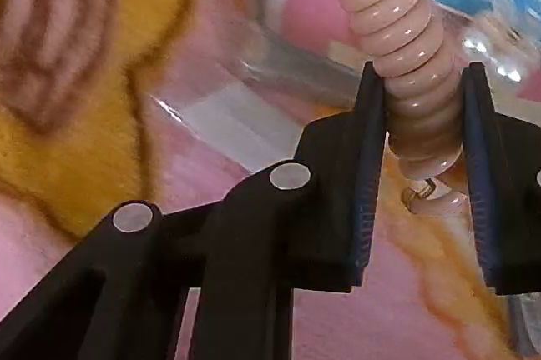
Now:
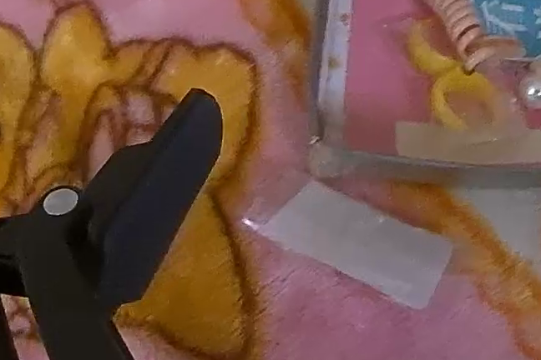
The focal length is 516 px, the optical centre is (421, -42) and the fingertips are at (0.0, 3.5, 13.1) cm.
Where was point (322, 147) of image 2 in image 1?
[255, 45]
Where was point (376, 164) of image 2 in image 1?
[305, 75]
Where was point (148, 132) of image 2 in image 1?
out of view
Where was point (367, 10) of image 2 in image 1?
out of view
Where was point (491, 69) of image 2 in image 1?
[431, 14]
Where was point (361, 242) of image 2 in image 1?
[275, 151]
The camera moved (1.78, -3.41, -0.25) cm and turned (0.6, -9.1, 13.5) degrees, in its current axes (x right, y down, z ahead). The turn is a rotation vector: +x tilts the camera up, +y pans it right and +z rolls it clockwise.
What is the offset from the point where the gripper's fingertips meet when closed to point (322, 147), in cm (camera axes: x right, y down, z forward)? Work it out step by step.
Match in image 1: (255, 45)
Lens distortion: too large to triangulate
Depth by eye ≈ 18.8 cm
Right of the camera ≈ -3.8 cm
Down from the camera ≈ 7.3 cm
From the fingertips = (right, down, depth) - fingertips = (-3.8, 7.3, 18.8) - (0.0, 3.5, 13.1) = (-3.8, 3.8, 5.7) cm
Would closing now pinch that exact spot? no
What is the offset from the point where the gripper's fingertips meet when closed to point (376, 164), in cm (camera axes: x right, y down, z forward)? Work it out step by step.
Match in image 1: (305, 75)
Lens distortion: too large to triangulate
Depth by eye ≈ 19.7 cm
Right of the camera ≈ -1.9 cm
Down from the camera ≈ 8.4 cm
From the fingertips = (right, down, depth) - fingertips = (-1.9, 8.4, 19.7) - (0.0, 3.5, 13.1) = (-1.9, 4.9, 6.6) cm
Would closing now pinch that exact spot? no
